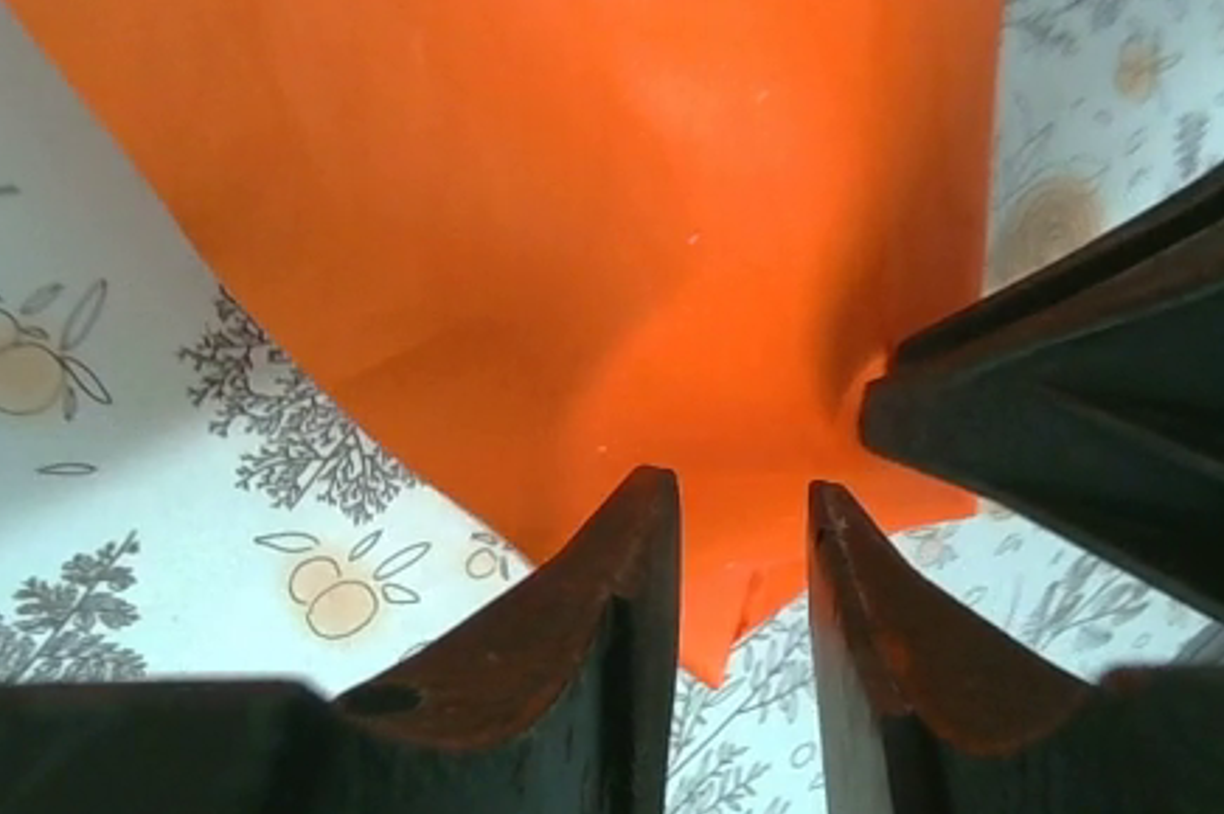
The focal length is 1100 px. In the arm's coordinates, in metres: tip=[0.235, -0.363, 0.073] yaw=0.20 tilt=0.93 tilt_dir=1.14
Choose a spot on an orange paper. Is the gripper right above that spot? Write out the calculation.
Orange paper: at (571, 46)
Where the gripper would land: (555, 427)
Offset right in the image ≈ 0.003 m
Offset up in the image ≈ 0.064 m
Image right, in the arm's axes = (cos(yaw), sin(yaw)) = (cos(0.20), sin(0.20)) = (0.980, 0.199)
Image up, in the arm's axes = (-sin(yaw), cos(yaw)) = (-0.199, 0.980)
Move = offset right × image right + offset up × image up = 0.003 × (0.980, 0.199) + 0.064 × (-0.199, 0.980) = (-0.010, 0.063) m
New position = tip + move = (0.235, -0.363) + (-0.010, 0.063) = (0.225, -0.300) m
Distance to move = √((-0.010)² + 0.063²) = 0.064 m
Lined up (within 0.02 m)? 0.064 ≥ 0.02, so no
